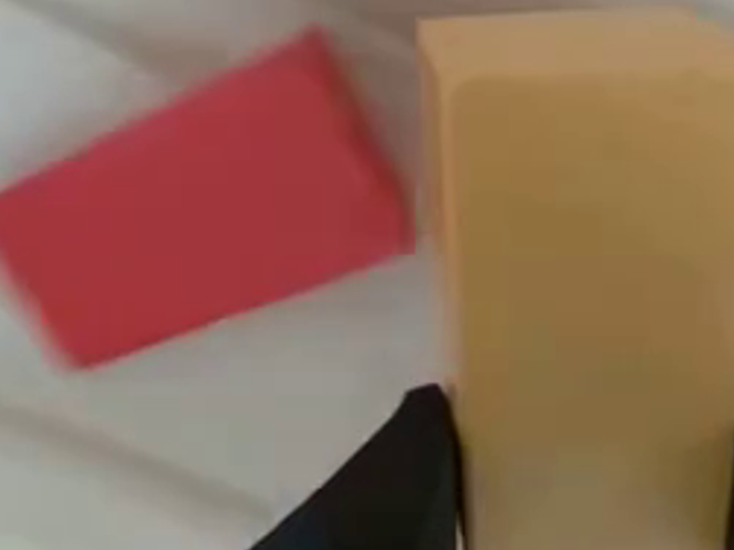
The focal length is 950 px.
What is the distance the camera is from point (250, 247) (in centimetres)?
14.1

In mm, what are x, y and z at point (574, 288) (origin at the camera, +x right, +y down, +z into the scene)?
(19, 1, 84)

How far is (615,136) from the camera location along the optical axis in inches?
3.10

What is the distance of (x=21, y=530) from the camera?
0.174 m

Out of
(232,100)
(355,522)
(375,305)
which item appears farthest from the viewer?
(375,305)

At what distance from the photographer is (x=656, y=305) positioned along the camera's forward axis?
8.4 cm

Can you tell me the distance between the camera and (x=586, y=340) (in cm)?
8.7

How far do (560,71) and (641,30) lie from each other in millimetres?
19

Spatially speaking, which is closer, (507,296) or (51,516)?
(507,296)

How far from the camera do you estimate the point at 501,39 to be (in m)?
0.091

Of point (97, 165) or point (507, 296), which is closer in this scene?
point (507, 296)

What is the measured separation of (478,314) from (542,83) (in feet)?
0.073

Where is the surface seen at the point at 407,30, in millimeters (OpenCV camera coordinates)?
(7, -38, 148)

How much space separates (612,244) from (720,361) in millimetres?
16

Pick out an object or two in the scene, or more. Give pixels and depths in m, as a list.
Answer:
- orange bar block (586,296): 0.085 m

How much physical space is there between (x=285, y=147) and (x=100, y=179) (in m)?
0.030

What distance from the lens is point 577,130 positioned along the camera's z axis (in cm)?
7.9

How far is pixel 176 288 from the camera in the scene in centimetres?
14.7
